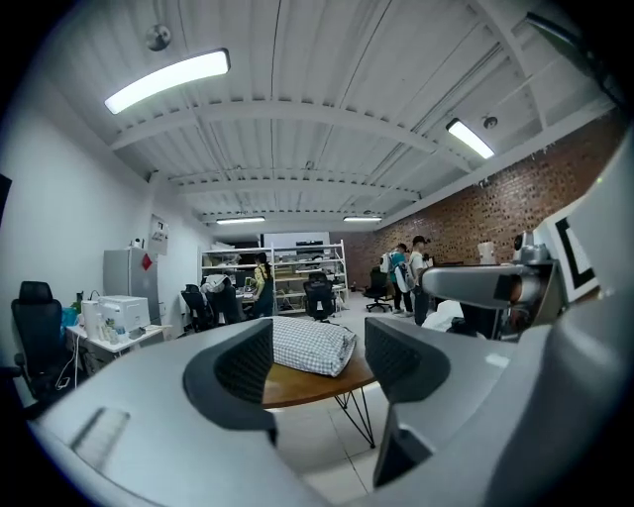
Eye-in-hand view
For my depth test, please say which of pixel (374, 308) and pixel (216, 351) is the farther object. Answer: pixel (374, 308)
